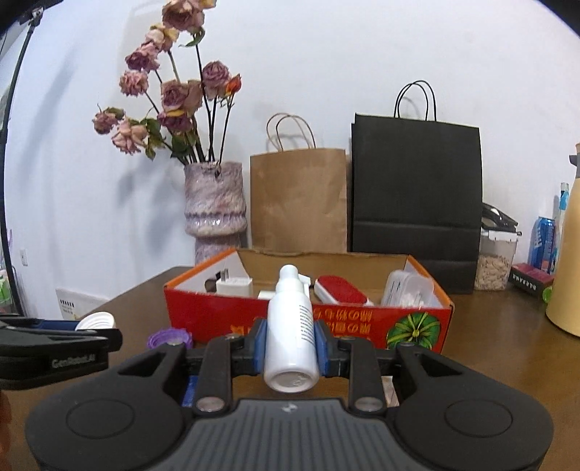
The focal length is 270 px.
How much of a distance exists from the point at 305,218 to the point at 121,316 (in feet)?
1.234

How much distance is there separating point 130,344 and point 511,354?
49.2 centimetres

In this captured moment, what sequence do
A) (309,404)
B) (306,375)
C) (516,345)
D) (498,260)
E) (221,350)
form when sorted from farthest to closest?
(498,260), (516,345), (306,375), (221,350), (309,404)

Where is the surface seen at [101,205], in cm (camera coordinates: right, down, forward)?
(-61.1, -18.0, 69.6)

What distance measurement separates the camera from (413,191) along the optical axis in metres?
0.433

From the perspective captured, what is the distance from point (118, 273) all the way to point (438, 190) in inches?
35.56

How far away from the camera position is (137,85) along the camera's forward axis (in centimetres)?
40.7

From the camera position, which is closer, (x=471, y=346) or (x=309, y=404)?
(x=309, y=404)

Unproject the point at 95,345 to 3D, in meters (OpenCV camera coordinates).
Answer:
(-0.102, 0.044, 0.108)

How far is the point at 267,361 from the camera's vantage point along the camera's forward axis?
11.1cm

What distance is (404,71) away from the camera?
458mm

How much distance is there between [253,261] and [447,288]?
14.84 inches

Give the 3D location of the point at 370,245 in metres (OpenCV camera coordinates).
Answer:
(0.141, -0.030, 0.465)

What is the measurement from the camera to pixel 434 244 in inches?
17.36

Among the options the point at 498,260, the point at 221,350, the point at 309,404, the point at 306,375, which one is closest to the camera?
the point at 309,404

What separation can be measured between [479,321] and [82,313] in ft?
4.078

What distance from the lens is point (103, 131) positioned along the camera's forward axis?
0.464 meters

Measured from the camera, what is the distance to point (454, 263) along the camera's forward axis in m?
0.439

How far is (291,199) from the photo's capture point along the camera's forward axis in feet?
1.710

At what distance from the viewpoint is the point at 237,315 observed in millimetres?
282

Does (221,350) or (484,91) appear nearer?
(221,350)

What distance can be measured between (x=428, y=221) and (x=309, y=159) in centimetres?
25.5

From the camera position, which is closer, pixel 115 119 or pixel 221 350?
pixel 221 350
